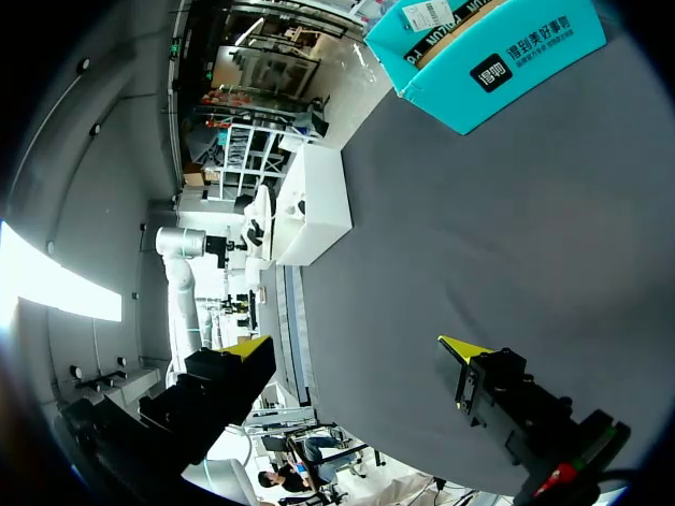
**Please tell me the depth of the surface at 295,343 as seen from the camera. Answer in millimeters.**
Approx. 1229 mm

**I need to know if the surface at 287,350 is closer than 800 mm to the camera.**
No

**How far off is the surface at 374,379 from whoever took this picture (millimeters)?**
Approx. 516 mm

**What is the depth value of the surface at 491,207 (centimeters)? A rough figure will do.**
Approx. 28 cm

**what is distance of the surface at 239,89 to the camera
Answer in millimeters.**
Approx. 2610 mm

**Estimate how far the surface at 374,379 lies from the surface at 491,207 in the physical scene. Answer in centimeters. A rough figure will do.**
Approx. 49 cm

